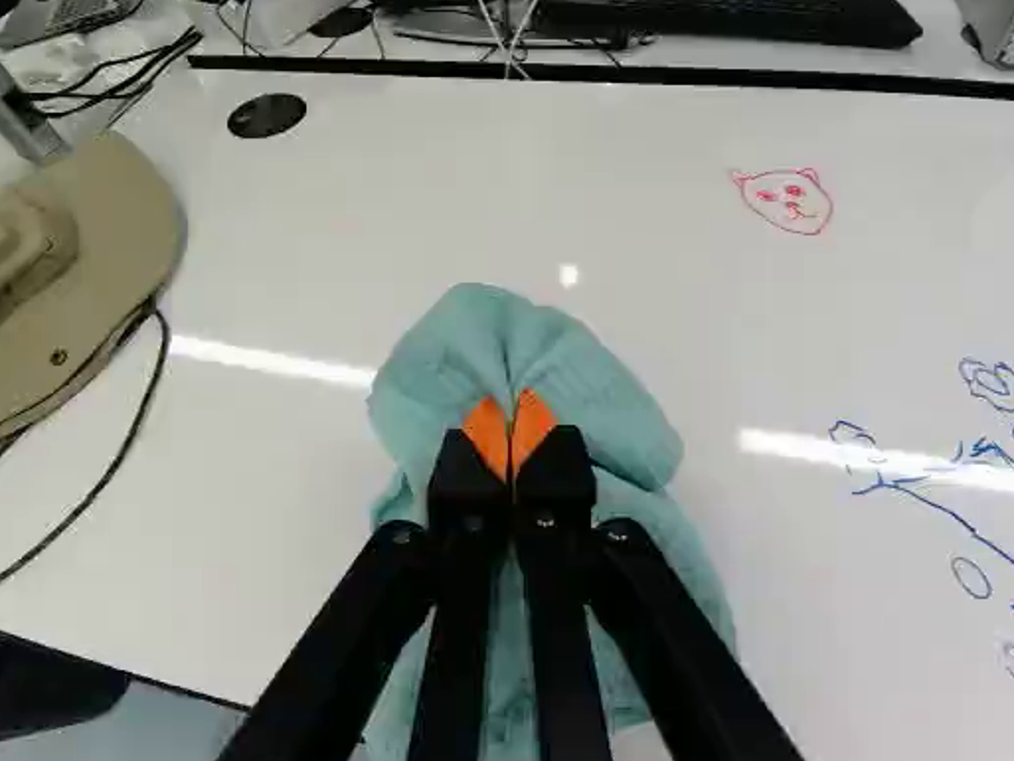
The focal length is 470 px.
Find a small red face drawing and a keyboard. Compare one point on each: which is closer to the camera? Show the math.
Small red face drawing: at (789, 196), depth ≈ 41.6 cm
Keyboard: at (595, 6), depth ≈ 56.7 cm
Comparison: 41.6 < 56.7
Closer: small red face drawing
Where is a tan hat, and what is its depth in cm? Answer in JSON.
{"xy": [20, 295], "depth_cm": 34.8}
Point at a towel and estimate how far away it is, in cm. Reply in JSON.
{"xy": [485, 342], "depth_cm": 20.4}
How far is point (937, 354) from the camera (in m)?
0.320
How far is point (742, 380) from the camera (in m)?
0.317
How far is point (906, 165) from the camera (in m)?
0.432
